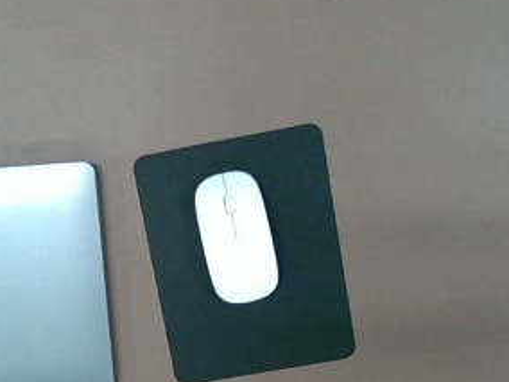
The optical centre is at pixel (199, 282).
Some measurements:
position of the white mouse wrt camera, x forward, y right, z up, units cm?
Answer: (58.2, 2.3, 6.7)
